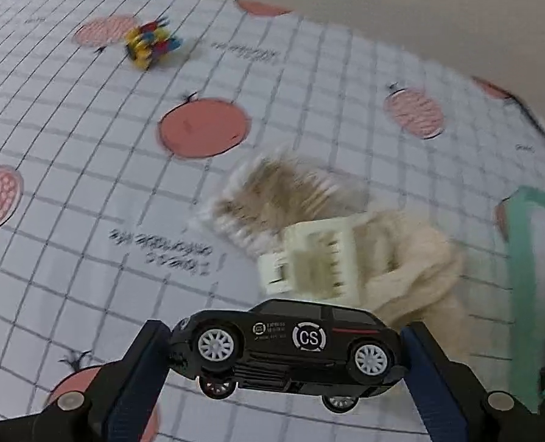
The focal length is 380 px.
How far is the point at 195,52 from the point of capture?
1.057 ft

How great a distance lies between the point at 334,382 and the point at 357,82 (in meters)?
0.306

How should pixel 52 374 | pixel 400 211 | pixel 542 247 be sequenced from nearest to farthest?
pixel 52 374
pixel 400 211
pixel 542 247

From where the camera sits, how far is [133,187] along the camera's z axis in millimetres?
244

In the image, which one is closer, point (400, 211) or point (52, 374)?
point (52, 374)

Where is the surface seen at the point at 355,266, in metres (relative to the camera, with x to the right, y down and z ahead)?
(0.046, 0.025, 0.202)

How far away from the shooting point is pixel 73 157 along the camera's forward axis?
0.248 m

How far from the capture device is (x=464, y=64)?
0.450 metres

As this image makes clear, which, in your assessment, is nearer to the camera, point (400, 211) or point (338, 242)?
point (338, 242)

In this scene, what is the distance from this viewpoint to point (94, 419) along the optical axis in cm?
6.8

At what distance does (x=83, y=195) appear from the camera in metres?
0.235

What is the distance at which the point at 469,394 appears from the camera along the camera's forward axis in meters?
0.073

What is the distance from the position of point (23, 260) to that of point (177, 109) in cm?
16.4

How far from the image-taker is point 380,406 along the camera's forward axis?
199mm

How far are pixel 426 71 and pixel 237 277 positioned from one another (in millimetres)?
316

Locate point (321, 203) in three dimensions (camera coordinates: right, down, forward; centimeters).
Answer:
(3.1, -1.1, 23.7)

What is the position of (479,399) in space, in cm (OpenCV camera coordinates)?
(4.9, 4.2, 7.1)

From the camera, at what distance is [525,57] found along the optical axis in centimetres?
40.2

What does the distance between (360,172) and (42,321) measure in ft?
0.812

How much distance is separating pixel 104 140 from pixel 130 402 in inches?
8.96

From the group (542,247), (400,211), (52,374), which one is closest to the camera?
(52,374)

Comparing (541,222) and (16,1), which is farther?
(16,1)

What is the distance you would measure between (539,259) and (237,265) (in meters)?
0.258
